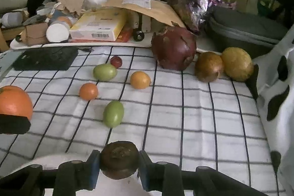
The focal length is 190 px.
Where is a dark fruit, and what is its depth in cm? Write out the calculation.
Position in the image: (119, 159)
Opposite edges: (119, 140), (119, 179)
Span in the image = 179 − 140 = 39 px
Real span ≈ 2.9 cm
Depth = focal length × real span ÷ span in the image = 190 × 2.9 ÷ 39 = 14.1 cm
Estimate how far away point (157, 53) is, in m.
0.296
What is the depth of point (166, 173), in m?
0.088
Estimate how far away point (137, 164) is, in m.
0.133
